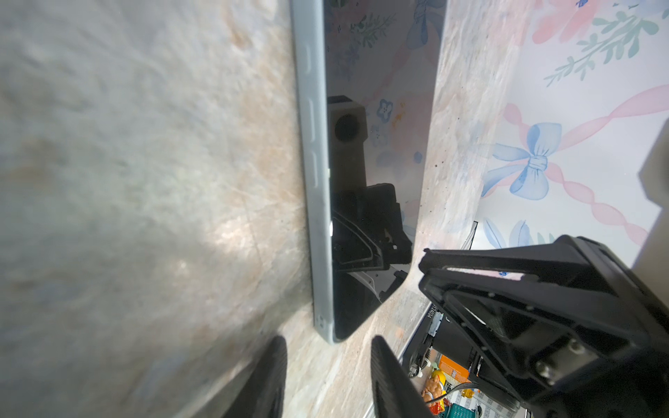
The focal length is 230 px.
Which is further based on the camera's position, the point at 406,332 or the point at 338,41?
the point at 406,332

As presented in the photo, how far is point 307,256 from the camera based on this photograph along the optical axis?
9.5cm

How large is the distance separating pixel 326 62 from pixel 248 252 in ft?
0.19

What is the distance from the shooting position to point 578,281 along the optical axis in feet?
0.41

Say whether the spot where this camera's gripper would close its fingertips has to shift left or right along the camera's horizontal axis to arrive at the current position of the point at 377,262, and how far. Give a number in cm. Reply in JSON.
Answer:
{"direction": "right", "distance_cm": 2.5}

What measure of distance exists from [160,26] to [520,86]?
1.985 ft

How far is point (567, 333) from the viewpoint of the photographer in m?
0.11

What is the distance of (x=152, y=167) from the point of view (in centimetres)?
4.8

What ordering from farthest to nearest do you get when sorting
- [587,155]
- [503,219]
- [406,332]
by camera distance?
[503,219], [587,155], [406,332]

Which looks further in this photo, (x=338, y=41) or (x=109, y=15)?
(x=338, y=41)

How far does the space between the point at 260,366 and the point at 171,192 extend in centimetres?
5.7

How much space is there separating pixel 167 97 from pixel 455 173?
273 mm

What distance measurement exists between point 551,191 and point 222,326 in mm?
627

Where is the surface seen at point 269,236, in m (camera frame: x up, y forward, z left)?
(-0.007, 0.077, 0.019)

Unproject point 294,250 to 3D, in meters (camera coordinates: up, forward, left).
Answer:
(-0.013, 0.088, 0.013)

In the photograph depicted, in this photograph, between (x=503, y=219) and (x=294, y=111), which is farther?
(x=503, y=219)

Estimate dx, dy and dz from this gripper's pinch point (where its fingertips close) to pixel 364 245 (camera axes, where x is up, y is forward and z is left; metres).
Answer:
(0.038, 0.009, -0.016)

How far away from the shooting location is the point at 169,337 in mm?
60

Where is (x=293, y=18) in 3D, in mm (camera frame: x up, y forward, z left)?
(49, 62, 9)

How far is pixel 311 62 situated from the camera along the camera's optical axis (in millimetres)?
66

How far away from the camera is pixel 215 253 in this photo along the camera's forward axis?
6.4 cm

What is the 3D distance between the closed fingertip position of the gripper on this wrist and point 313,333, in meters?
0.02

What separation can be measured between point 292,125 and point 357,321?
0.297 ft

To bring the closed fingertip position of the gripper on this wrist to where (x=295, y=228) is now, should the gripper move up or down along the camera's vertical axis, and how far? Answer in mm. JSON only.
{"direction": "up", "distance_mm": 46}

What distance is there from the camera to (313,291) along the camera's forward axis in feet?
0.34

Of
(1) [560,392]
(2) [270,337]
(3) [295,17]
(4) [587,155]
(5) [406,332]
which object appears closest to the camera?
(3) [295,17]

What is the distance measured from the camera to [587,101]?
0.40 m
